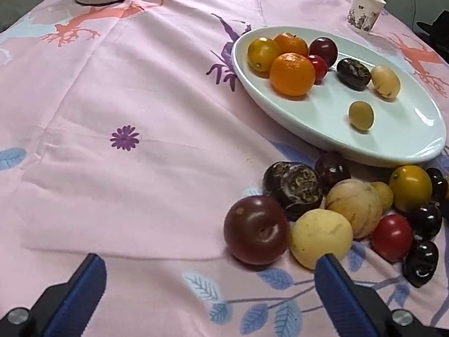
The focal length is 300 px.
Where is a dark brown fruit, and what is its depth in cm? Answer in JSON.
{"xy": [256, 229], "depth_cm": 15.6}
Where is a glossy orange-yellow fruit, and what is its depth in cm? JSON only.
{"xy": [291, 74], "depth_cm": 26.5}
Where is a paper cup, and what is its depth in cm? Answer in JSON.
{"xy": [366, 9], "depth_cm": 44.2}
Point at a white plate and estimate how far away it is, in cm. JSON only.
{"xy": [406, 133], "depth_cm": 27.3}
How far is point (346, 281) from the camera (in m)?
0.088
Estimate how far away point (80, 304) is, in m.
0.084
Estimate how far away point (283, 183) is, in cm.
19.4
